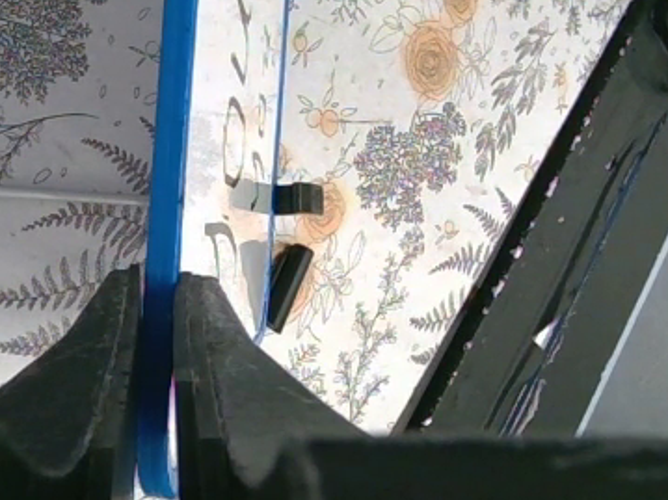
Which is farther out, point column 12, row 136 or point column 179, row 30? Return JSON.
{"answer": "point column 12, row 136"}
quick q: point column 600, row 220 farther from cam than point column 43, row 233? Return JSON.
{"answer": true}
From the camera, how far is point column 315, row 266? Use millimeters. Return JSON.
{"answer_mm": 399}
Give me the depth of point column 15, row 285. Use millimeters. Return JSON.
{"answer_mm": 298}
In this picture, how far from the camera is point column 95, row 255? Use millimeters. Return JSON.
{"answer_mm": 319}
